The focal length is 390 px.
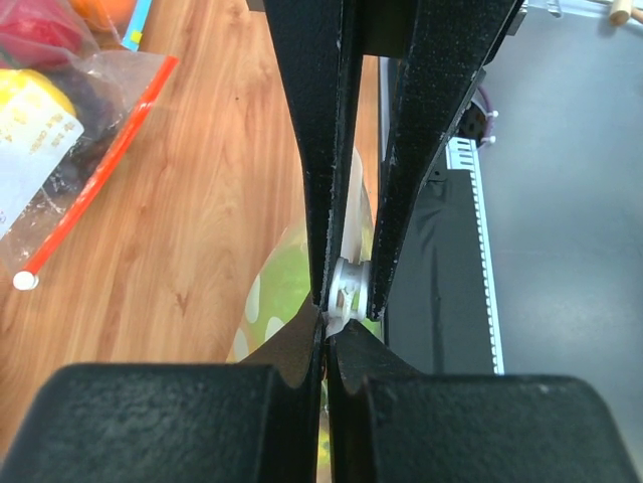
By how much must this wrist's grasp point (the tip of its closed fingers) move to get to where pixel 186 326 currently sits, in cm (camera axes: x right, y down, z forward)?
(-13.9, 6.0, 23.6)

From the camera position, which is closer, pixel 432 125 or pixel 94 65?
pixel 432 125

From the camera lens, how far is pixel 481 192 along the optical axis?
1.618ft

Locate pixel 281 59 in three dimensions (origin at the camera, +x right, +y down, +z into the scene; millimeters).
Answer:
(-8, -33, 69)

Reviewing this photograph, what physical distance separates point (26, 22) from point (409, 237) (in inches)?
17.29

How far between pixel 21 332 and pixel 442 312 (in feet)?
1.366

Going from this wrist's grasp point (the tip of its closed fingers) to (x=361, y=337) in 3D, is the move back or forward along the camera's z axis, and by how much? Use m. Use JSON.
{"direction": "back", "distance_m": 0.052}

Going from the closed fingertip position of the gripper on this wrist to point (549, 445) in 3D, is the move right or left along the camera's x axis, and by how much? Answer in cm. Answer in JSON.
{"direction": "right", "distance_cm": 1.8}

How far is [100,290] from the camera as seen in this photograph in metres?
0.384

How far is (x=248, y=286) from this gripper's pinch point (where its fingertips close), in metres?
0.274

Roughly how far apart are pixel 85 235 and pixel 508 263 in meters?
0.470

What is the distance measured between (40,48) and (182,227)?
210 millimetres

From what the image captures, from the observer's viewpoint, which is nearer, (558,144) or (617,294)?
(617,294)

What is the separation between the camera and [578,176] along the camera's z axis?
53.1 cm

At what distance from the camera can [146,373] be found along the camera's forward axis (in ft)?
0.109

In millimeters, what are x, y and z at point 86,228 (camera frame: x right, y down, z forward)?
(-250, -16, 402)

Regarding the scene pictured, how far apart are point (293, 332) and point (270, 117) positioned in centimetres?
43.1

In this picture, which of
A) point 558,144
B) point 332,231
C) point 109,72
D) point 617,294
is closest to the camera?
point 332,231

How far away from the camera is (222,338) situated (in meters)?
0.387

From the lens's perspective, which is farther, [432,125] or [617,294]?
[617,294]

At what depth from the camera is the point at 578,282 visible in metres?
0.472

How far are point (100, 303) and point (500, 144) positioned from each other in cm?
51.6

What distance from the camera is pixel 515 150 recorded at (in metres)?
0.528

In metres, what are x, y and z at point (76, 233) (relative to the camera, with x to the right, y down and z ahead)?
(-0.258, -0.011, 0.399)

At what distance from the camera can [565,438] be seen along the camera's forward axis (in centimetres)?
3.0

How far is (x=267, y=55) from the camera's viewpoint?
51.9 cm

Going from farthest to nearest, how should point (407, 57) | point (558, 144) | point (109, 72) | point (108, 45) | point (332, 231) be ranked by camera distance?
1. point (558, 144)
2. point (108, 45)
3. point (109, 72)
4. point (332, 231)
5. point (407, 57)
